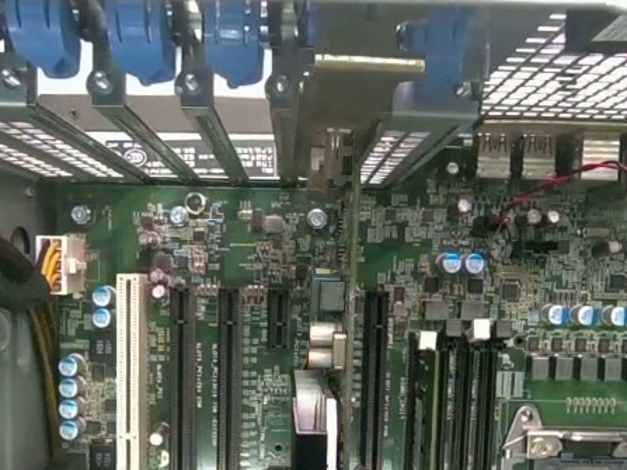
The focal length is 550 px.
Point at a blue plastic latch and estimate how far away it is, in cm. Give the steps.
Position in the image: (138, 35)
Edges: (110, 46), (170, 35)
Apparent span = √((170 - 110)² + (46 - 35)²) = 61 px
Physical span ≈ 1.2 cm
Depth = focal length · physical span / apparent span = 550 · 1.2 / 61 = 10.8 cm
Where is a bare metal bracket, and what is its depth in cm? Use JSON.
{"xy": [333, 104], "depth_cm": 12.7}
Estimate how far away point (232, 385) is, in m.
0.236
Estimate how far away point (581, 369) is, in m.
0.228
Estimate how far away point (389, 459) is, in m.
0.239
